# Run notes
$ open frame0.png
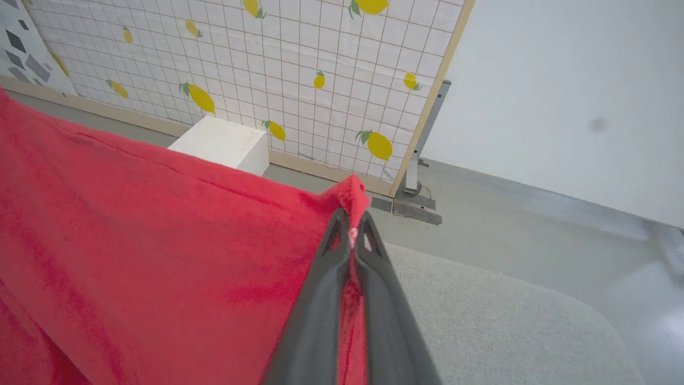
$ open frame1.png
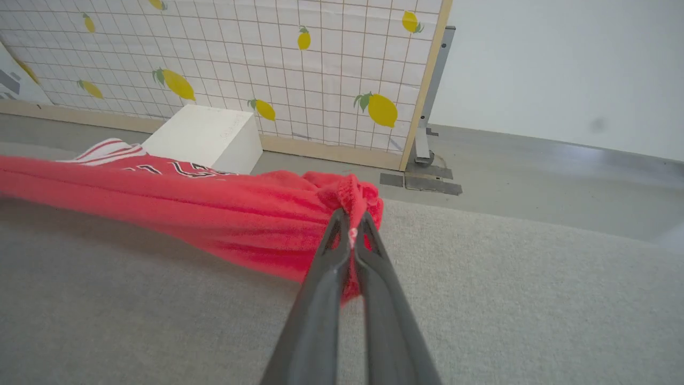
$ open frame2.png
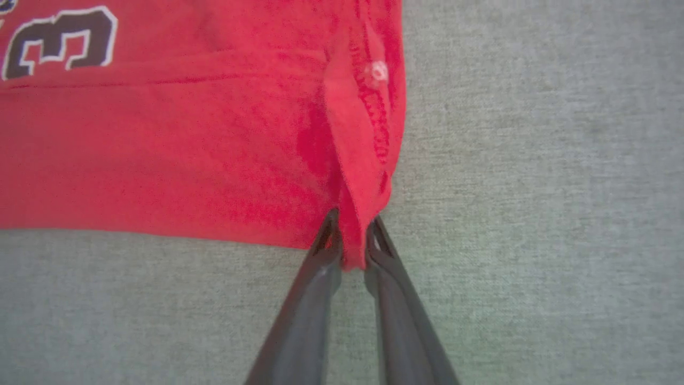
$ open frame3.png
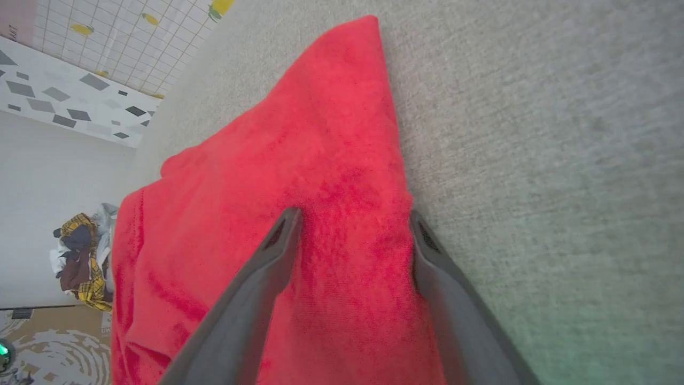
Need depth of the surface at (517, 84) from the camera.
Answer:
81 millimetres
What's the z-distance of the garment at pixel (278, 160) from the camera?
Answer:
128 millimetres
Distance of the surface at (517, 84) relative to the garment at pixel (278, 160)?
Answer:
99 millimetres
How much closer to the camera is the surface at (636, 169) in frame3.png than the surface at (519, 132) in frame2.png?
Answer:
35 millimetres
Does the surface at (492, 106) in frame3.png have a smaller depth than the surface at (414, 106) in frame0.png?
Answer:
Yes
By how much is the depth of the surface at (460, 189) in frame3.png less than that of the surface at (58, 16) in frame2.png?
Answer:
46 millimetres
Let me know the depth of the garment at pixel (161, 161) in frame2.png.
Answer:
112 millimetres
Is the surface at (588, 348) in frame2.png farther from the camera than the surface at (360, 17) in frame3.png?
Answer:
No
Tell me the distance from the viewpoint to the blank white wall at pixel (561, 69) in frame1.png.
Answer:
701 millimetres
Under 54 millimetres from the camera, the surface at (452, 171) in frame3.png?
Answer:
No
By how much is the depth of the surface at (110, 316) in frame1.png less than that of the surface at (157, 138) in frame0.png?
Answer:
815 millimetres
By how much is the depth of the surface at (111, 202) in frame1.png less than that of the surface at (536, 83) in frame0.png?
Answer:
562 millimetres
